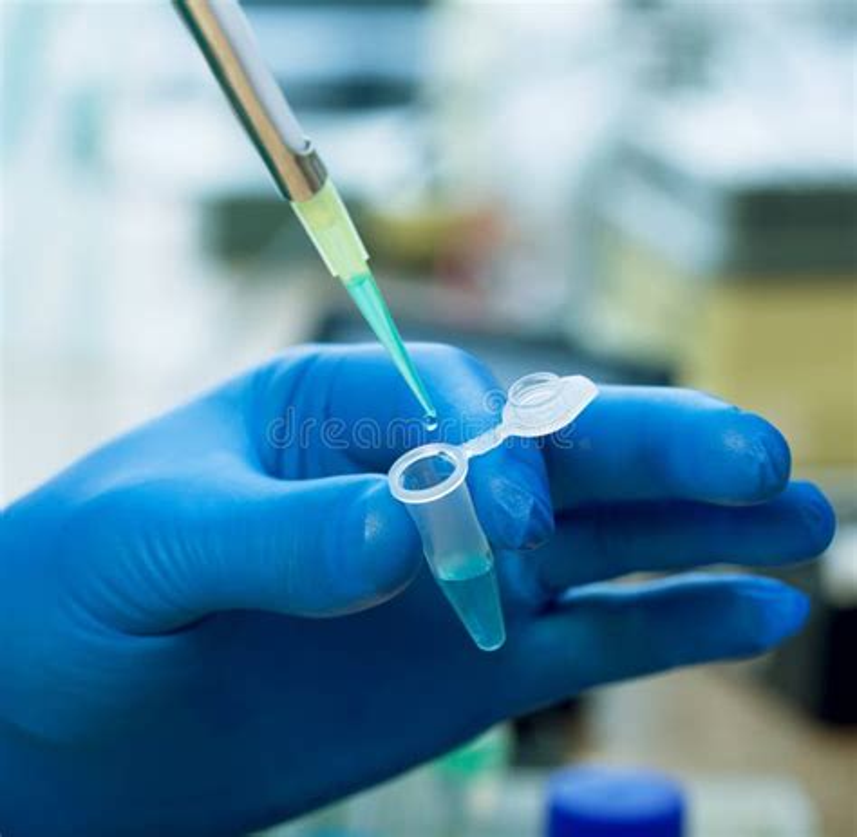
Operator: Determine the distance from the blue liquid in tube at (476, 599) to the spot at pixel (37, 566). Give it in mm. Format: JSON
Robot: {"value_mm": 89}
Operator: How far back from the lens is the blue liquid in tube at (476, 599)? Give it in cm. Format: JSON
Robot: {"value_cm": 47.0}
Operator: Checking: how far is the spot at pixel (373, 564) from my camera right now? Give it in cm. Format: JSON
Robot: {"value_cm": 45.3}
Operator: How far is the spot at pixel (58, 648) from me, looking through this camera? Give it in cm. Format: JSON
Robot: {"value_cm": 49.4}
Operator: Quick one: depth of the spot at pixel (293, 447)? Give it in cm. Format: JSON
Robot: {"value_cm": 51.6}
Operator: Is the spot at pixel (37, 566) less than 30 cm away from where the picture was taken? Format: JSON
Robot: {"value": false}
